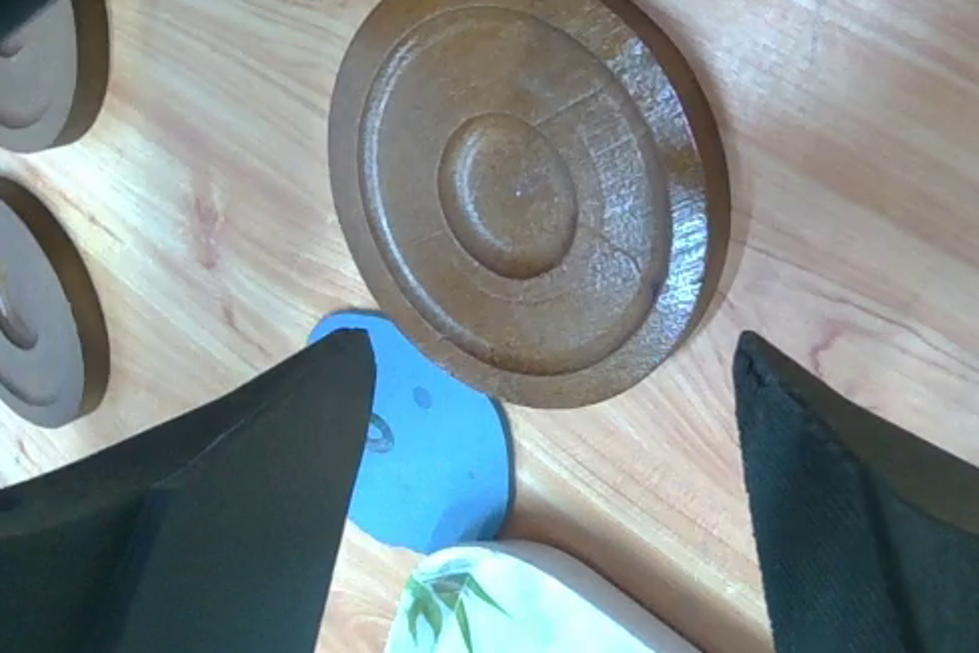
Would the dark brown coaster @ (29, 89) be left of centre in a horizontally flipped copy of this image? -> no
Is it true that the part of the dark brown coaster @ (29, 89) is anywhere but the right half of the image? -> yes
